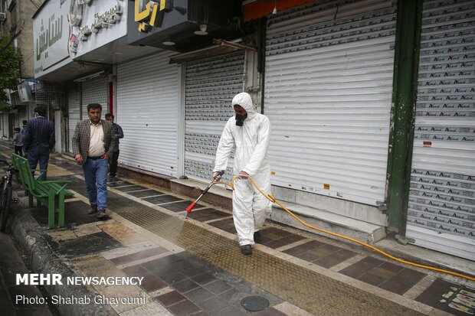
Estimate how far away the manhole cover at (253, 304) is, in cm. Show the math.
Edges: (240, 303), (269, 303)
True span: about 25.8 cm
Apparent span = 269 - 240 = 29 px
Focal length: about 340 px
Distance from the camera = focal length * true span / apparent span = 340 * 25.8 / 29 = 302.5 cm
